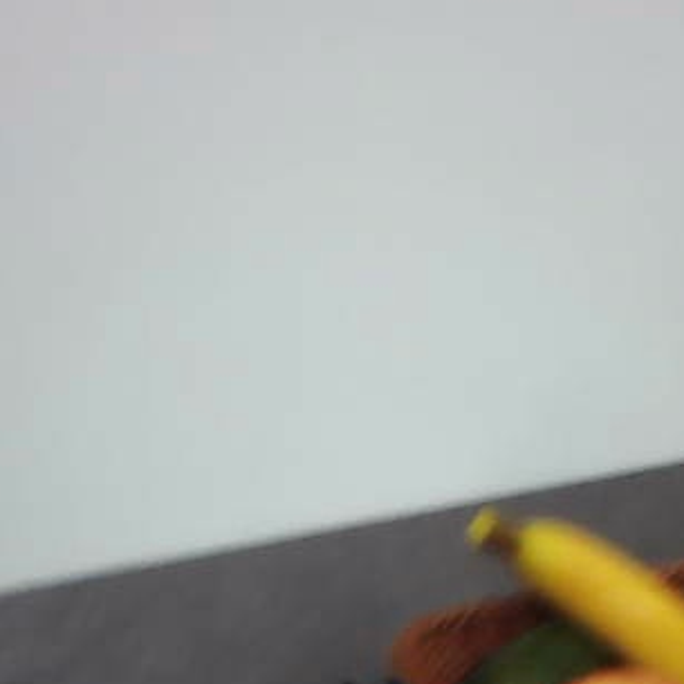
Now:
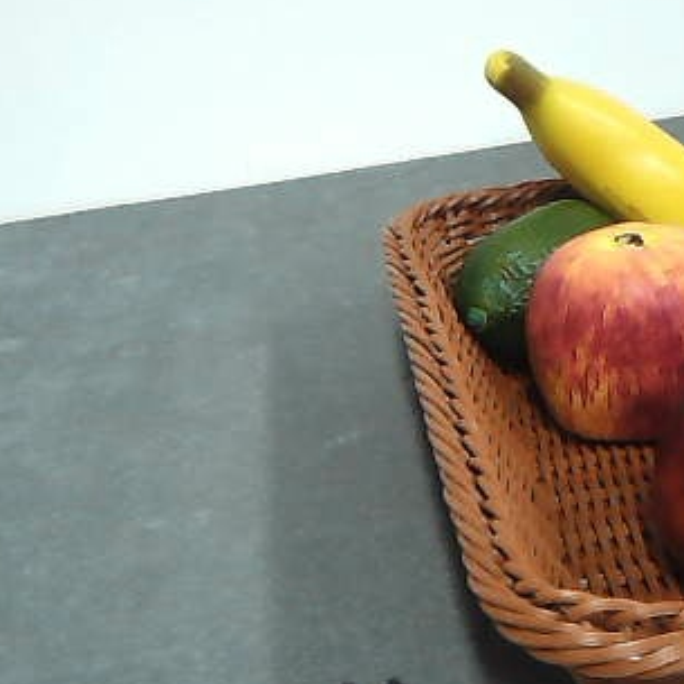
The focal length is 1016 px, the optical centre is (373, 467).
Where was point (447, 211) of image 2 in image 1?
[445, 628]
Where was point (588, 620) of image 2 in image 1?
out of view
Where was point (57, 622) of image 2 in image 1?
out of view
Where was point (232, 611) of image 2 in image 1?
out of view
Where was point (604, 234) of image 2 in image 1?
out of view
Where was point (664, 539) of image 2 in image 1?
out of view
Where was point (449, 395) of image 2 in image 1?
out of view
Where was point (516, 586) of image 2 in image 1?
out of view
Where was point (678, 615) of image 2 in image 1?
out of view
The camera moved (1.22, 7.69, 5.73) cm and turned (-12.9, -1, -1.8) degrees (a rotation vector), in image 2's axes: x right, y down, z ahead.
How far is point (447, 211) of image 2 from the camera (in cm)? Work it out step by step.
Same point in image 1: (445, 628)
Lens distortion: small
Without the rotation = (445, 628) rotated by (12.9, 1, 1.8) degrees = (461, 400)
Disparity in y = 400 - 211 = 189 px
Pixels from centre = 400 - 467 = -67 px
Depth = (focal length * move down - pixels from centre * move ahead) / disparity = (1016 * 7.69 - (-67) * 5.73) / 189 = (7813.04 - (-383.91)) / 189 = 8196.95 / 189 = 43.4 cm
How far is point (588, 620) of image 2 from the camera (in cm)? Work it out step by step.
Same point in image 1: out of view, so can't triangulate
Depth ≈ 21.3 cm
